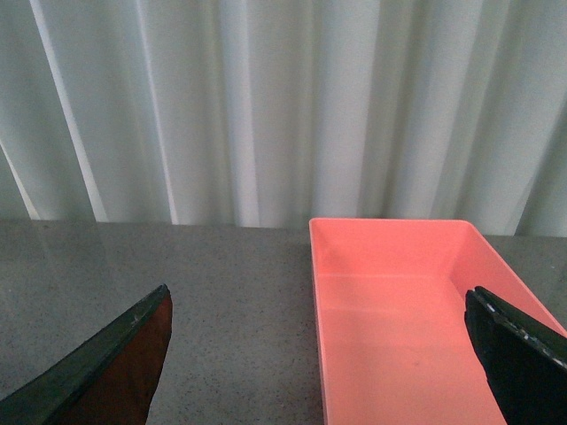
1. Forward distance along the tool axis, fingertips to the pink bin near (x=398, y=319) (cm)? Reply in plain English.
In the pointing direction, the distance still to close between the jaws and the pink bin near (x=398, y=319) is 27.7 cm.
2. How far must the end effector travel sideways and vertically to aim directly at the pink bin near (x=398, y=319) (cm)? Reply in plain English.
Before approaching the pink bin near (x=398, y=319), the arm must first move 15.0 cm to the right and 29.8 cm down.
